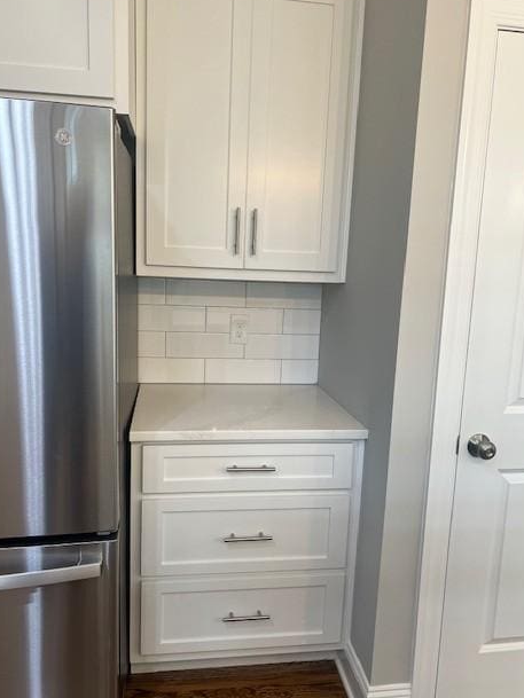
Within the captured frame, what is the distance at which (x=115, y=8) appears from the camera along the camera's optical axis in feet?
4.54

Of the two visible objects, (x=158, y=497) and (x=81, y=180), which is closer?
(x=81, y=180)

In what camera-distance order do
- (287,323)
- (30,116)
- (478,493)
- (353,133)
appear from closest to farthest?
(30,116) → (478,493) → (353,133) → (287,323)

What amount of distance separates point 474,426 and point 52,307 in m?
1.16

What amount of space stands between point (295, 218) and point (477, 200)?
68 cm

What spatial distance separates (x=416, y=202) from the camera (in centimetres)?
142

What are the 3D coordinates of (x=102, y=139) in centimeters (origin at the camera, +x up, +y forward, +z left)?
(47, 121, 35)

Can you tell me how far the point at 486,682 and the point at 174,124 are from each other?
204cm

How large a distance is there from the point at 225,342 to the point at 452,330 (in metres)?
1.03

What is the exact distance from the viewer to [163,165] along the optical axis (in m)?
1.81

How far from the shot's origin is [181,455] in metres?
1.65

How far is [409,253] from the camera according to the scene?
1440 mm

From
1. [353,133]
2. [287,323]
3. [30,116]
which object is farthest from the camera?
[287,323]

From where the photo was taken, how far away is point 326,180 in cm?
192

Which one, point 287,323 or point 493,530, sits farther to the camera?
point 287,323

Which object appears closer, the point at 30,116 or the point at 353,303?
the point at 30,116

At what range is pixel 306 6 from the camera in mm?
1802

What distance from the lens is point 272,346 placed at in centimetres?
229

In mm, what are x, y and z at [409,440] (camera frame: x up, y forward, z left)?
(-257, 1525, -415)

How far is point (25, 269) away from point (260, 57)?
3.67ft

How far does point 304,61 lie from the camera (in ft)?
6.02

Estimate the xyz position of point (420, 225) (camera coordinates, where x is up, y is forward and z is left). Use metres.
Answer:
(0.33, 1.43, -0.42)

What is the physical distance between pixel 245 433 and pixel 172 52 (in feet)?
4.09
